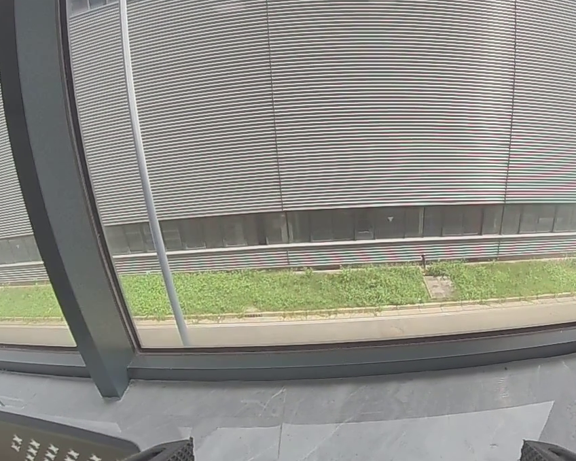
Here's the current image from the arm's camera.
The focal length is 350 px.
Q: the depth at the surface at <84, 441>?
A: 15.1 inches
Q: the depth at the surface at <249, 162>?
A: 32.5 inches
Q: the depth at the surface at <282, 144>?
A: 31.7 inches
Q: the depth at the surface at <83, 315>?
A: 32.1 inches
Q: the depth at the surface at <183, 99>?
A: 31.1 inches
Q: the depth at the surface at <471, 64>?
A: 27.2 inches
